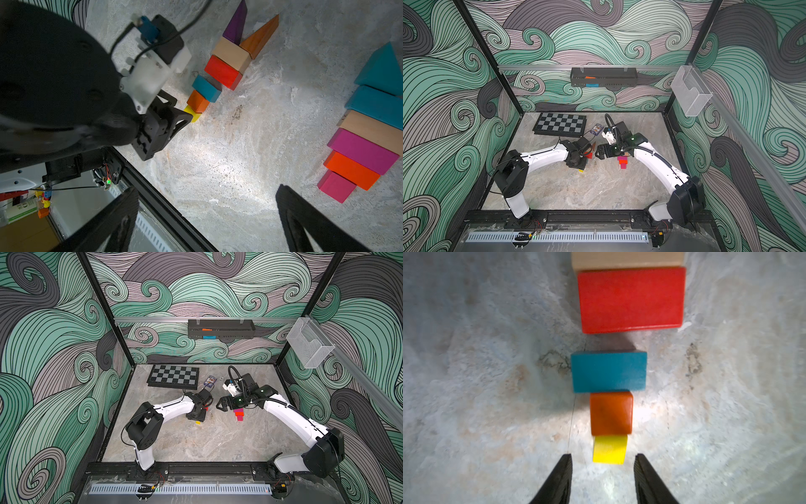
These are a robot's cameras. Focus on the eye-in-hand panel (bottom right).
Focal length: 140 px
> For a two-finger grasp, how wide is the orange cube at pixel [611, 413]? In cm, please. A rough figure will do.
around 3 cm
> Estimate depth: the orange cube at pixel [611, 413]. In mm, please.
around 97 mm
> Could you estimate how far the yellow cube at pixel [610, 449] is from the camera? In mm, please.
around 107 mm
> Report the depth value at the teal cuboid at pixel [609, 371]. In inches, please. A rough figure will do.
around 4 in
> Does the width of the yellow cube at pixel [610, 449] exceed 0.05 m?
no
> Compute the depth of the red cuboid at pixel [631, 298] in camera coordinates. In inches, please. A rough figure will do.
around 3 in
